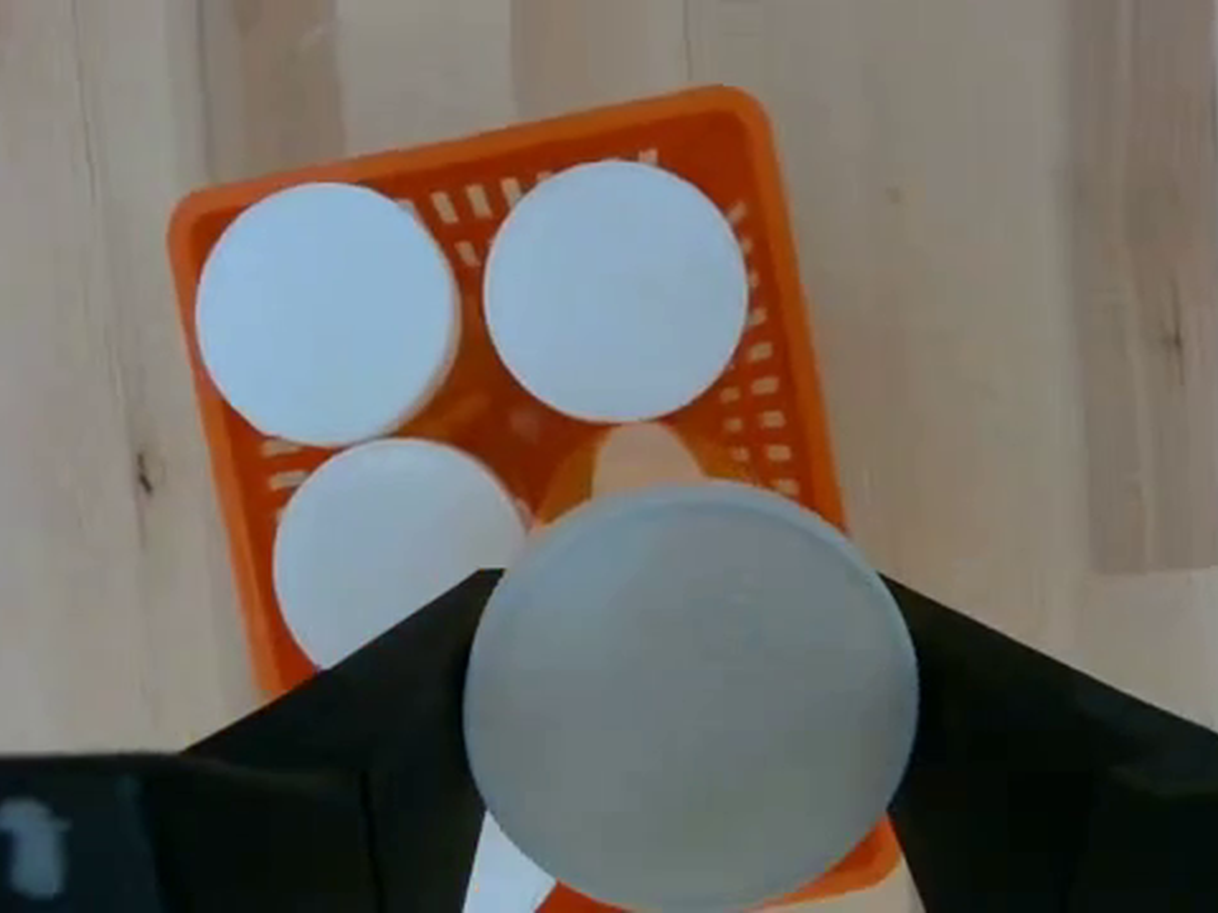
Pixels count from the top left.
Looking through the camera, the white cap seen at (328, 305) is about 14 centimeters away.
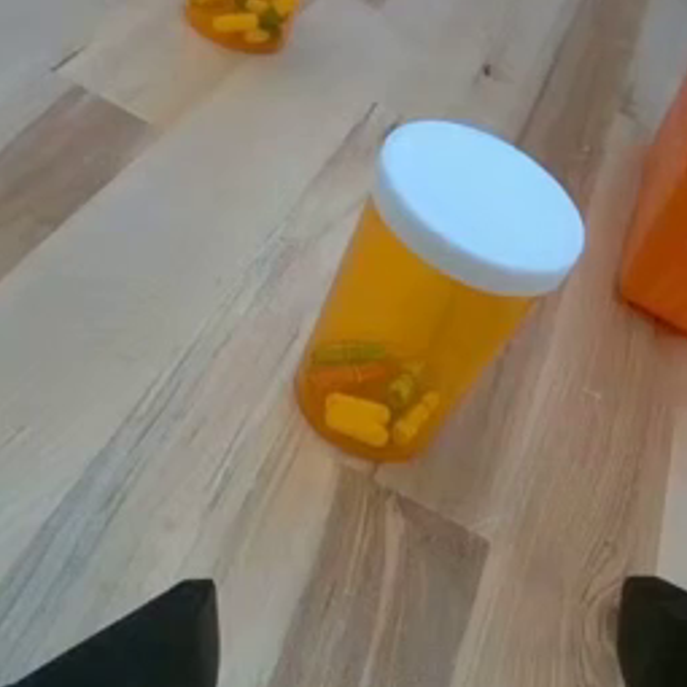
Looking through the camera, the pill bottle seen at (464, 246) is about 16 centimeters away.
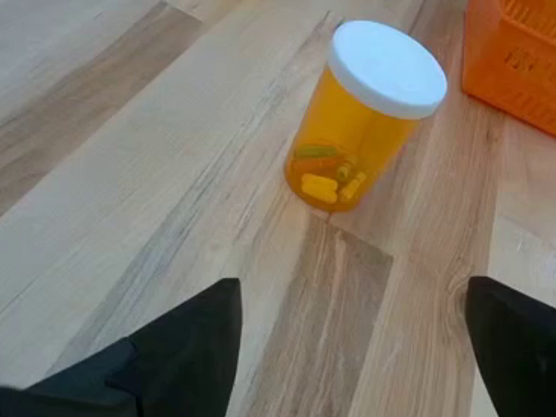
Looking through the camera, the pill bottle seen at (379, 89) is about 16 centimeters away.
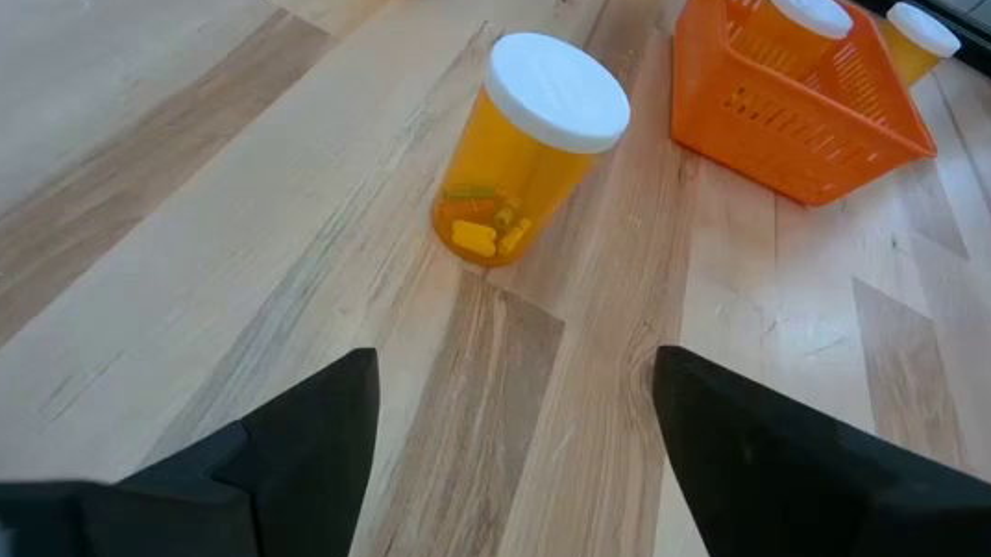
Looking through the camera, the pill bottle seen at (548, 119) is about 16 centimeters away.
